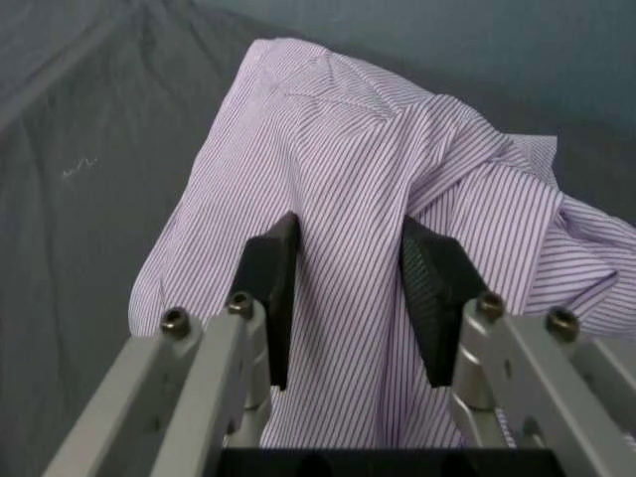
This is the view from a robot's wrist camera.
is the point at (362,316) closer than 300 mm to the camera
A: No B: Yes
Answer: B
Please tell me the depth of the point at (234,227) as seen from the camera.
A: 252 mm B: 78 mm C: 116 mm D: 171 mm
Answer: D
camera to the point at (187,288) longer than camera to the point at (75,312)?
A: Yes B: No
Answer: B
I want to know how far the point at (26,337) is from the camera.
A: 423 mm B: 791 mm C: 1479 mm D: 226 mm
Answer: D
Is the point at (495,235) more distant from the camera than 300 mm?
A: Yes B: No
Answer: B
If you measured straight from the point at (495,235) to the point at (187,288) with a ruler, what would you get?
A: 145 mm B: 77 mm C: 275 mm
Answer: A
